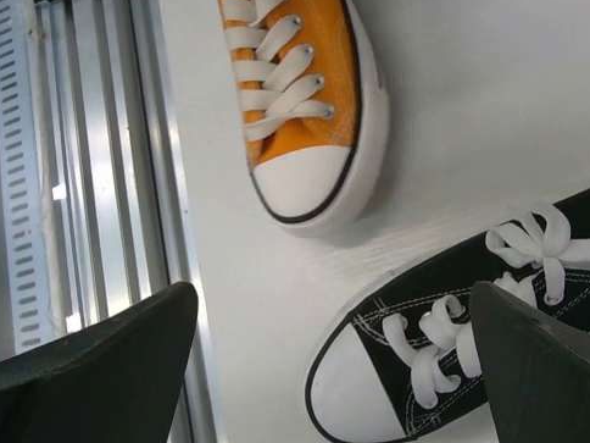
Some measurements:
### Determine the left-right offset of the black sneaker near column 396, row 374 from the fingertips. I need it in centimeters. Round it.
My estimate is 3 cm right.

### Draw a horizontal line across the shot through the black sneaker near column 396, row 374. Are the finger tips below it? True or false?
False.

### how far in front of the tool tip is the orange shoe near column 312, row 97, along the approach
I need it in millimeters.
It's 138 mm.

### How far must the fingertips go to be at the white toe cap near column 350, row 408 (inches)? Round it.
5 in from the fingertips.

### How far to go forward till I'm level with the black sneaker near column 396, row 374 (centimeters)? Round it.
Approx. 2 cm.

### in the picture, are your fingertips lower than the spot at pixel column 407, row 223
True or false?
True.

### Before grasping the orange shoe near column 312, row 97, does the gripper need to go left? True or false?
True.

